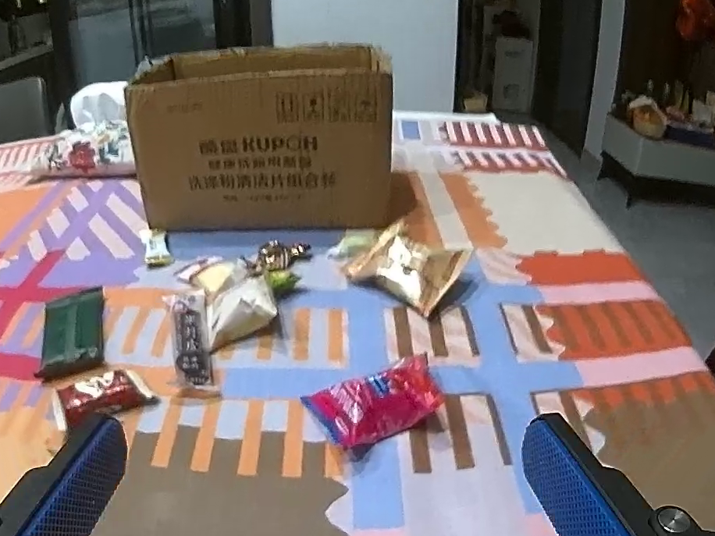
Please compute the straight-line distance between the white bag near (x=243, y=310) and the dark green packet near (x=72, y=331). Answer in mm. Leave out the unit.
136

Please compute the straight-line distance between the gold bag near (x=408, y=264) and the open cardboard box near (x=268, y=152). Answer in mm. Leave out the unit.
158

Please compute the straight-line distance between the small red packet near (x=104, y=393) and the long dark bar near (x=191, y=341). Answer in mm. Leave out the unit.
69

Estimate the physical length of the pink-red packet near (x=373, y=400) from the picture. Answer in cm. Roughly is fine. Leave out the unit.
7

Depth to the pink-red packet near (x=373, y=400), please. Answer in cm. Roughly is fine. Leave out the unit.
25

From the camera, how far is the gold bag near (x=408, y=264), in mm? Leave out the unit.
350

